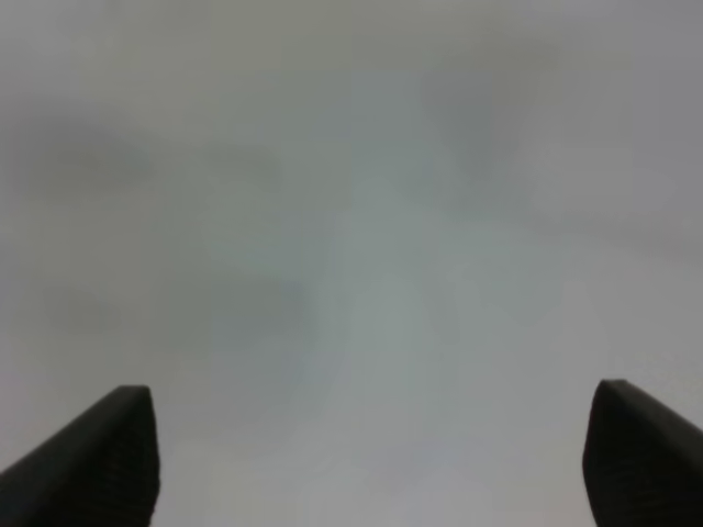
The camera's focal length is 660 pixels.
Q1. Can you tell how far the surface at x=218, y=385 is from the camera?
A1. about 21 centimeters

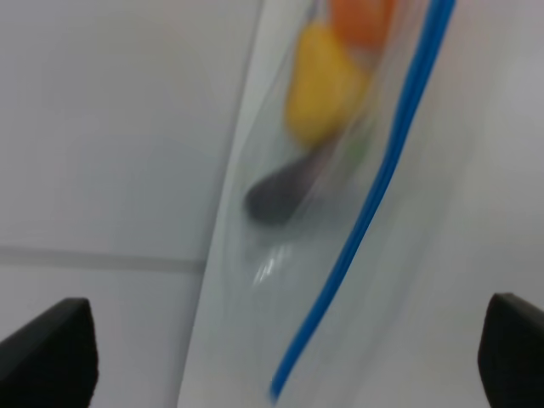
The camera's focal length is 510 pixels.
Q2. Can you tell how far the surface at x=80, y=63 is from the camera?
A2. about 44 centimeters

